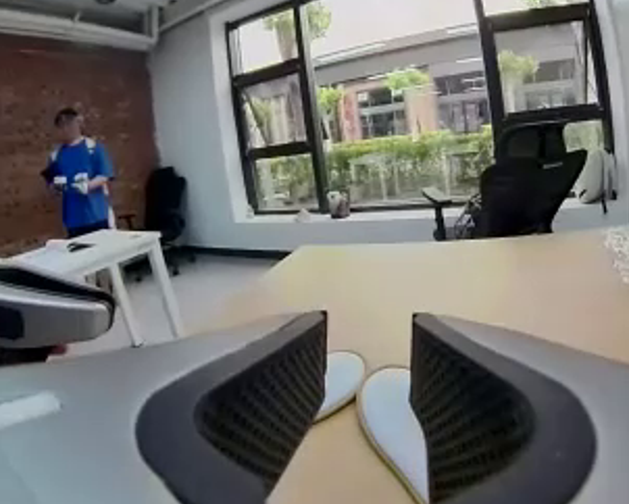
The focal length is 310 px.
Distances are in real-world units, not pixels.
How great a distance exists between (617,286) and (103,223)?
2770mm

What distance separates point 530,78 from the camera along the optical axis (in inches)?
67.56

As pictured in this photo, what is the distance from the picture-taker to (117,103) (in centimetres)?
288.1

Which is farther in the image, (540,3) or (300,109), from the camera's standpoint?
(300,109)

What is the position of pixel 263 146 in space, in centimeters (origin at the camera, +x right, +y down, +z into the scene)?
(-53.8, -103.1, 305.7)

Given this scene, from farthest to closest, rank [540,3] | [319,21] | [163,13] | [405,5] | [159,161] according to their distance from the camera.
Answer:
[159,161]
[163,13]
[319,21]
[405,5]
[540,3]

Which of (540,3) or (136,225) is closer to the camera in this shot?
(540,3)

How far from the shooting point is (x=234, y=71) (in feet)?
9.38

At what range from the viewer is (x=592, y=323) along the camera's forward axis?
0.36 metres

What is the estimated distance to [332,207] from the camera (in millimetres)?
2707

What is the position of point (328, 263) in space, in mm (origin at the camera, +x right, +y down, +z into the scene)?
(35, 31, 844)

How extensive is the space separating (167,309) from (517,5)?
3.01 m

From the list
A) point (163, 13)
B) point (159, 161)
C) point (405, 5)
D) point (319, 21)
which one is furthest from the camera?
point (159, 161)

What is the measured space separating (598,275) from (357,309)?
1.516 ft

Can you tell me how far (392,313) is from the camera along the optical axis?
55.9cm

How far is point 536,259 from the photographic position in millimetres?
588

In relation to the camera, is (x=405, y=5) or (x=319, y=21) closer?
(x=405, y=5)

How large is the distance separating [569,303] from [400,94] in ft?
7.49

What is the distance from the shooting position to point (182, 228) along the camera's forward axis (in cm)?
329.2

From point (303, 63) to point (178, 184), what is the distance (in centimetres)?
184.3

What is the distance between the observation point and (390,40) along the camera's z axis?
209.2 cm

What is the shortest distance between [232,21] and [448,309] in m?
3.42

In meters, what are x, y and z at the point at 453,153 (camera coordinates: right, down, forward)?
(1.092, -0.753, 2.228)
